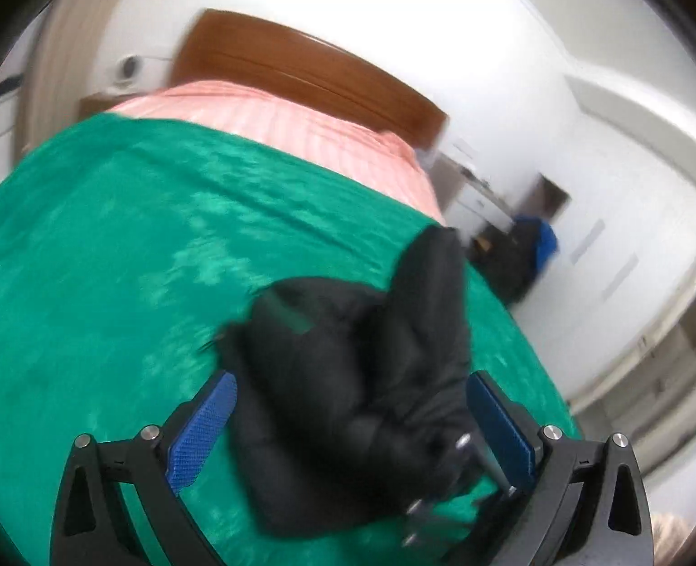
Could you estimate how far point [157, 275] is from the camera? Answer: Seen from the camera, point [157, 275] lies at a depth of 14 inches.
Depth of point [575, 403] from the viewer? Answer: The estimated depth of point [575, 403] from the camera is 74 inches.
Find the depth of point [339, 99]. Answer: The photo places point [339, 99] at a depth of 67 inches.
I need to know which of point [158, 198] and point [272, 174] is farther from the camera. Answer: Comparing how far point [158, 198] and point [272, 174] are from the camera, the farther is point [272, 174].
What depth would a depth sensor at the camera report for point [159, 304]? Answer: The photo places point [159, 304] at a depth of 13 inches.
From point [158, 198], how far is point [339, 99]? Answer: The estimated distance from point [339, 99] to point [158, 198] is 67 inches.
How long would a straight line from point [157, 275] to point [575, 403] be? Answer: The distance from point [157, 275] to point [575, 403] is 123 inches.
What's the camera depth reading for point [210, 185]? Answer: Relative to the camera, point [210, 185] sits at a depth of 24 inches.
